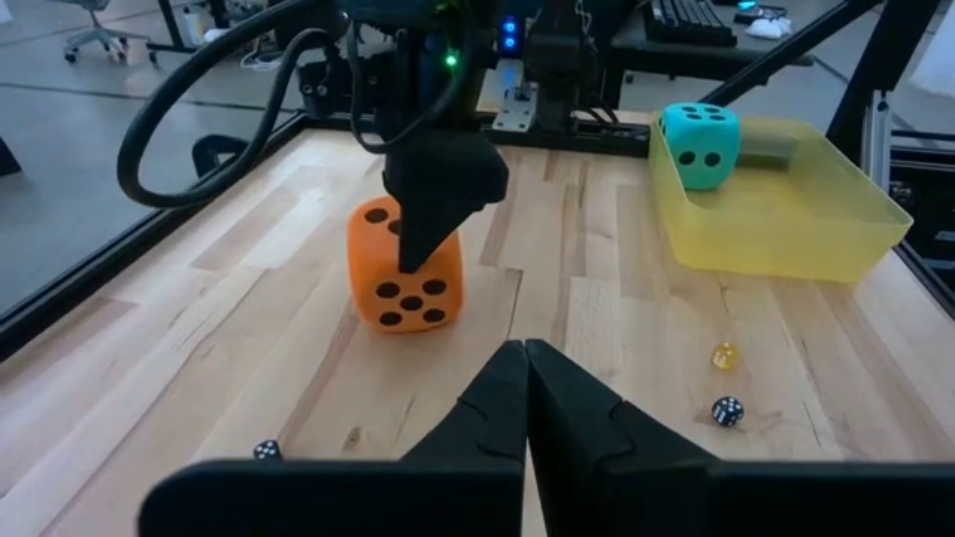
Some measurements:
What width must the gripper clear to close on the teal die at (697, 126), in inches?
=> About 3.0 in
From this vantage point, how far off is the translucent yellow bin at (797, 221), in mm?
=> About 404 mm
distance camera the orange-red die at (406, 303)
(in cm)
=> About 35.8 cm
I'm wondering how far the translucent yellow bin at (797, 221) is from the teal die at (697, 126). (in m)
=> About 0.172 m
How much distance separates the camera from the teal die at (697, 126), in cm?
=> About 52.6 cm
